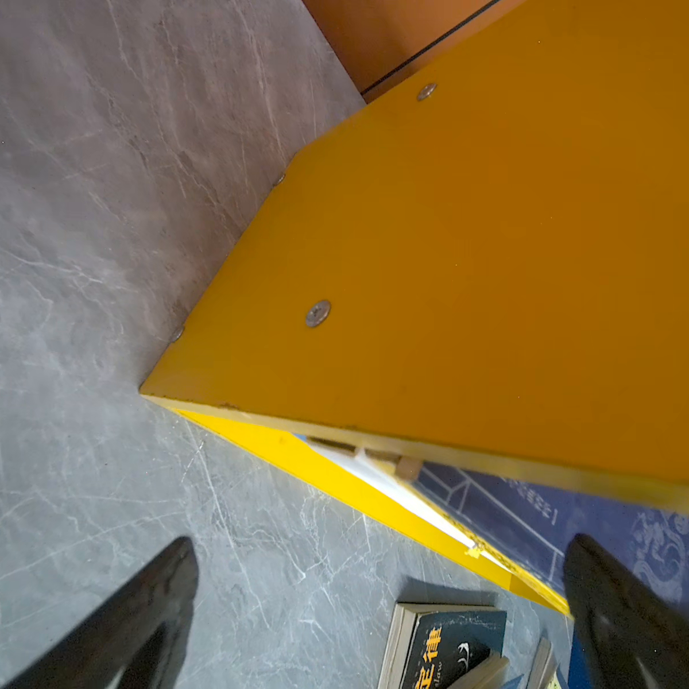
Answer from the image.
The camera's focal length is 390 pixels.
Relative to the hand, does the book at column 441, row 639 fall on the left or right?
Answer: right
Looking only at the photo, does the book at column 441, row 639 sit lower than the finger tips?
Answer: yes
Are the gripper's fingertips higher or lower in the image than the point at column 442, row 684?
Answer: higher
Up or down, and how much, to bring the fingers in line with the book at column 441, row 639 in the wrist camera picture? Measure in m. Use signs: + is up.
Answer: -0.328
